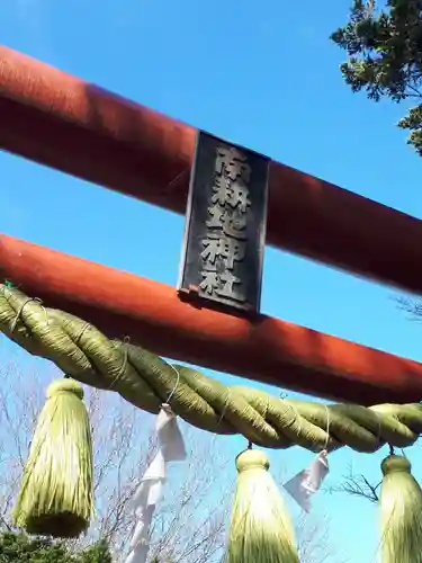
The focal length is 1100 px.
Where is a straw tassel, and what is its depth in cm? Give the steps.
Pixel: (59, 467)
Endpoints: (50, 535), (69, 378)
Apparent size = sqrt((69 - 50)^2 + (535 - 378)^2) = 158 px
Physical size: about 44.0 cm
Depth = focal length * physical size / apparent size = 1100 * 44.0 / 158 = 306.3 cm
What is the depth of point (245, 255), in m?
4.124
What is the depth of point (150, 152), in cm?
417.1
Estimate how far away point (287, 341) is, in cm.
401.5
